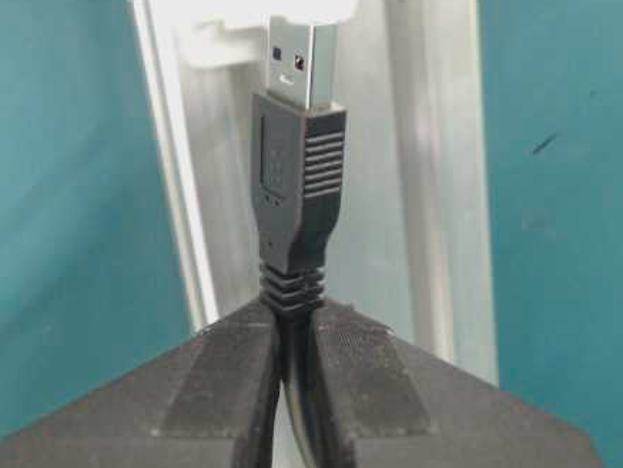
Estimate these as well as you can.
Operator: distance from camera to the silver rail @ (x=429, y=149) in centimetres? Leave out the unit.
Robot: 18.2
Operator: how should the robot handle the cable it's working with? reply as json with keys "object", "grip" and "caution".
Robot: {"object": "usb cable", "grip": "hold it by the plastic housing or the ribbed part just behind it", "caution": "don't squeeze or knock the metal tip, and avoid bending the cable sharply"}
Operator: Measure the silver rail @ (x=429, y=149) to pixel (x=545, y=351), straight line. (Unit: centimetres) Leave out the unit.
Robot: 7.8
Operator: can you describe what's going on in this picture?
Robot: a dark gripper is reaching in from the bottom of the view, with a black usb cable held between its fingers and the metal plug end pointing up. behind it is a silvery metal strip or channel running up the picture, with a teal surface on both sides.
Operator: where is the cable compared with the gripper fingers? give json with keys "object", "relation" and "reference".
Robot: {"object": "cable", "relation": "between", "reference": "gripper fingers"}
